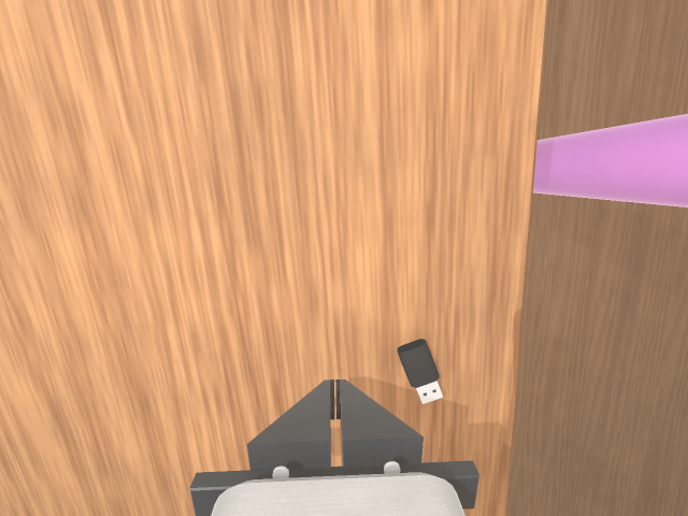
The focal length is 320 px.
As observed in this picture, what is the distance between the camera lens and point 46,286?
0.161 m

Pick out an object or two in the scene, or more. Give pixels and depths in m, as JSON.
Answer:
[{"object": "plug", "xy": [420, 370], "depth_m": 0.167}]

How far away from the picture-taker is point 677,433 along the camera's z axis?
3.404 ft

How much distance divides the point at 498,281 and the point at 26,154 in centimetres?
23.1

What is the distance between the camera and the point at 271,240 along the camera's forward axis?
156mm

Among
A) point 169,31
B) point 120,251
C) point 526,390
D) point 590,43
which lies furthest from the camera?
point 526,390

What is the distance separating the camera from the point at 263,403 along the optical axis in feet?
0.589

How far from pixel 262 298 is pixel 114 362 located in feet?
0.296

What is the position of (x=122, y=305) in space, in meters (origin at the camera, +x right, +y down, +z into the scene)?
(-0.114, 0.025, 0.164)

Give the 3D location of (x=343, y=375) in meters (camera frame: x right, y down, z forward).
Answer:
(0.000, 0.065, 0.175)

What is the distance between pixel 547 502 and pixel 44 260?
1.532 m

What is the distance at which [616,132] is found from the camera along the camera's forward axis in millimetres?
367

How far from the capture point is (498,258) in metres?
0.159

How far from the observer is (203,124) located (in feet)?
0.467

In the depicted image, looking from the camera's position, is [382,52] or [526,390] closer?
[382,52]

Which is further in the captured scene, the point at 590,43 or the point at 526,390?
the point at 526,390

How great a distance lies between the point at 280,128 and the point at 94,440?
205 mm

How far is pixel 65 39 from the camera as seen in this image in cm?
13.4
